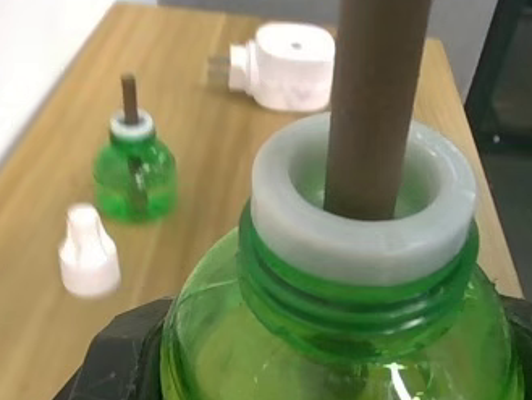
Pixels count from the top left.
In the image, the brown wick is, relative to the small white cap near 89,253, on the right.
To place the small white cap near 89,253 at the mosquito repellent heater, the robot would have to move it horizontally to the right in the image.
the mosquito repellent heater is the destination; in depth from the camera, the brown wick goes farther
Looking at the image, the mosquito repellent heater is positioned relative to the small white cap near 89,253 in this vertical direction: up.
the depth move for the small white cap near 89,253 to reach the brown wick, relative to the camera, is closer
